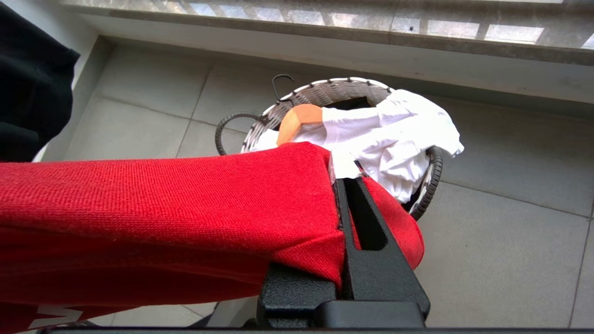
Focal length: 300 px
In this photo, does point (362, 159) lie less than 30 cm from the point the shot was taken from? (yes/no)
no
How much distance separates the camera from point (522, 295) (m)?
0.702 m
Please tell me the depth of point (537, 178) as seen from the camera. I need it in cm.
74.5 cm
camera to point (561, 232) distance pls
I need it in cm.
70.4 cm
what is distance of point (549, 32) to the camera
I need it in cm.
55.8 cm
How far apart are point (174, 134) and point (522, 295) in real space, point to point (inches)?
47.2 in
